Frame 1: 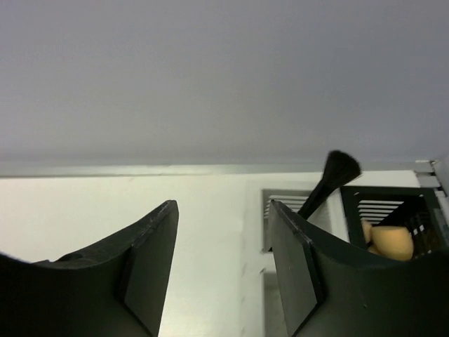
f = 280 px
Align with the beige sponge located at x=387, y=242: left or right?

Right.

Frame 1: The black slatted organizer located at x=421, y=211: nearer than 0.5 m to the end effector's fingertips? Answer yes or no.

Yes.

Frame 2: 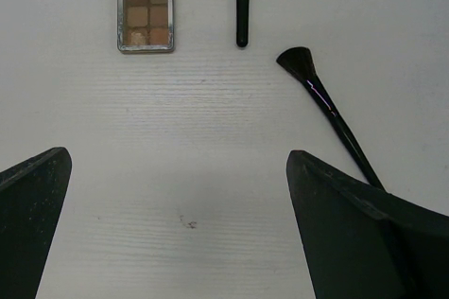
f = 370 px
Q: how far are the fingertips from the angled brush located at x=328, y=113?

0.22 m.

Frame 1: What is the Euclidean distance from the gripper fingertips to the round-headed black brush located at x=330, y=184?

0.19 m.

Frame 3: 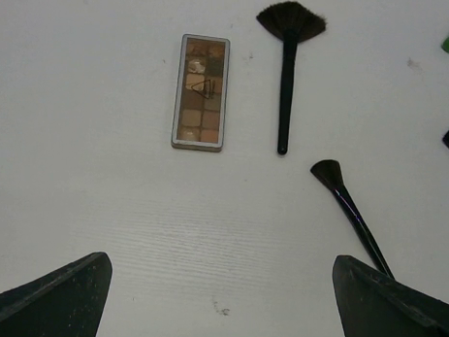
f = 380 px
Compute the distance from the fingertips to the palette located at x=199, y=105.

0.28 m.

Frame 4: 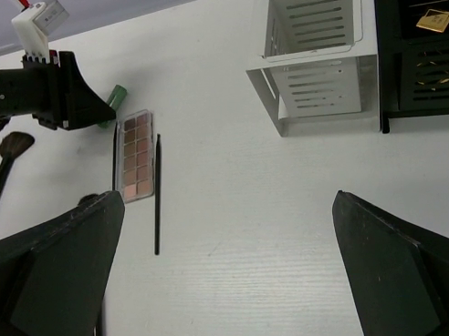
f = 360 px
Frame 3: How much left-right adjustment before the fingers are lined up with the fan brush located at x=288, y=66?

0.06 m right.

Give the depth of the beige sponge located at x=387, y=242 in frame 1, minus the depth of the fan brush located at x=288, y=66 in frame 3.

-0.09 m.

